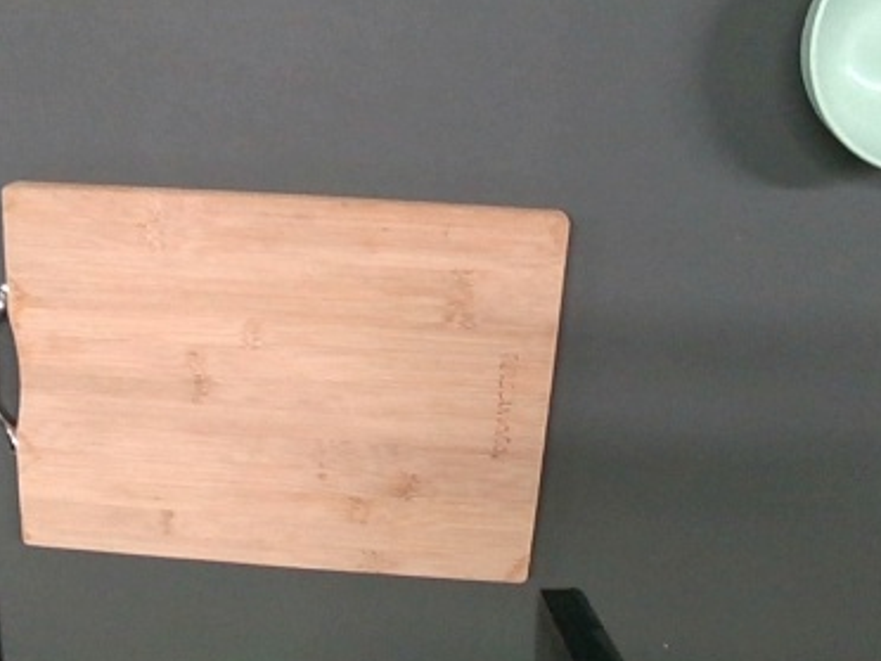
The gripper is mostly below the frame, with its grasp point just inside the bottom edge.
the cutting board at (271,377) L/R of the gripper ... Left
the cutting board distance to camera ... 56 centimetres
